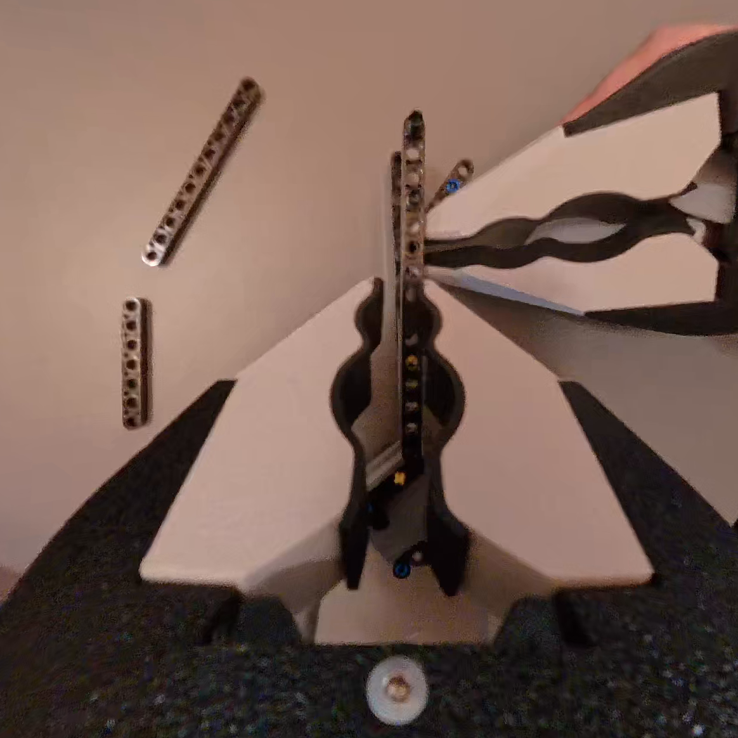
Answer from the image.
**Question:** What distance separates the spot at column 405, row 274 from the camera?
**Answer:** 16.9 cm

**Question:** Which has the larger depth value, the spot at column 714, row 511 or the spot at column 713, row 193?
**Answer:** the spot at column 713, row 193

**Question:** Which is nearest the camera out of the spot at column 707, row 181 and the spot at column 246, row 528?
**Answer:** the spot at column 246, row 528

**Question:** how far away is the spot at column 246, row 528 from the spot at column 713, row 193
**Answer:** 17.2 cm

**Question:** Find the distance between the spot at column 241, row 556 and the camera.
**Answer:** 6.9 cm

